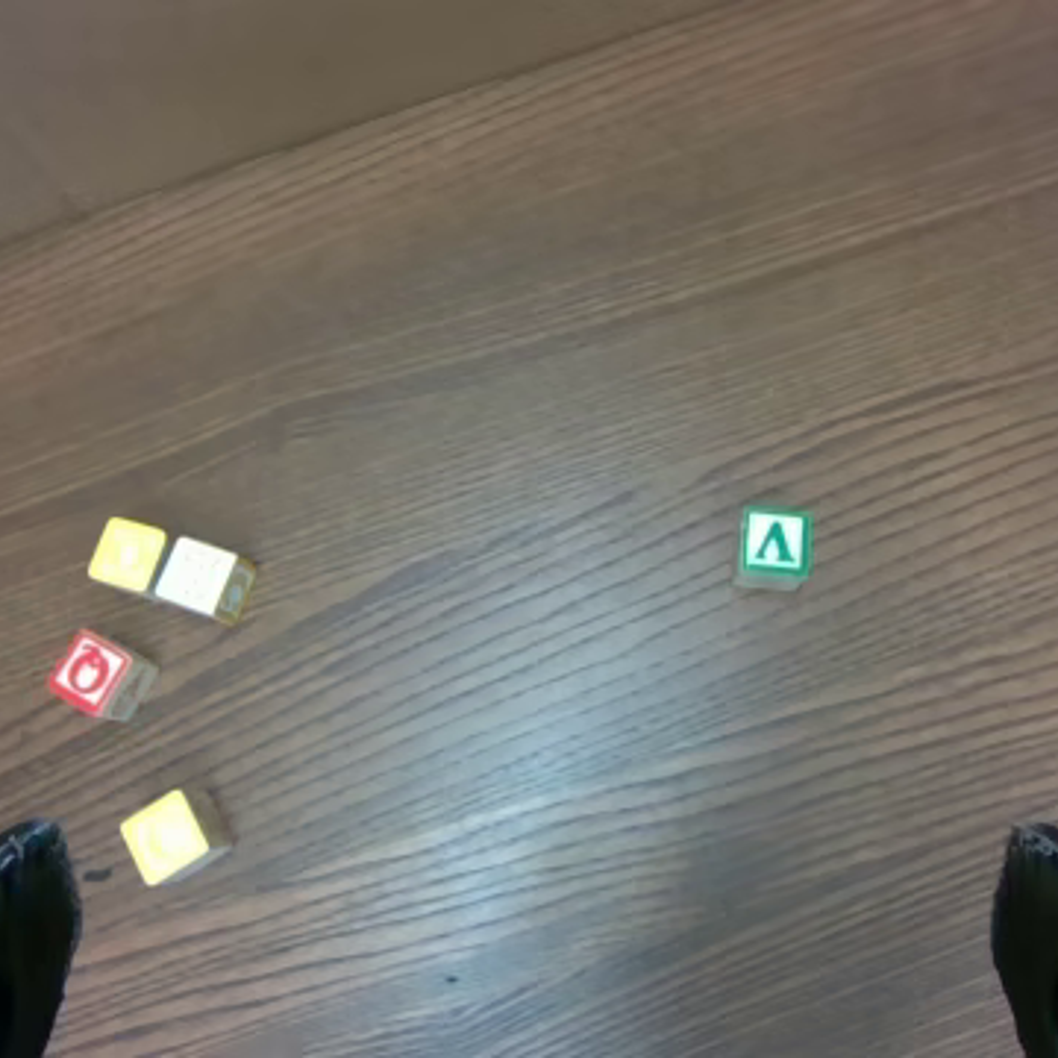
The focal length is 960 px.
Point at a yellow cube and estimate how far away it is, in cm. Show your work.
Location: (174, 833)
Endpoints: (159, 801), (195, 872)
Span in pixels = √((195 − 159)² + (872 − 801)²) = 80 px
Real span ≈ 3.3 cm
Depth = focal length × real span / span in pixels = 960 × 3.3 / 80 = 39.6 cm
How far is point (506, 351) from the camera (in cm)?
48.3
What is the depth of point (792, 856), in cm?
40.6
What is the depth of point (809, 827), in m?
0.408
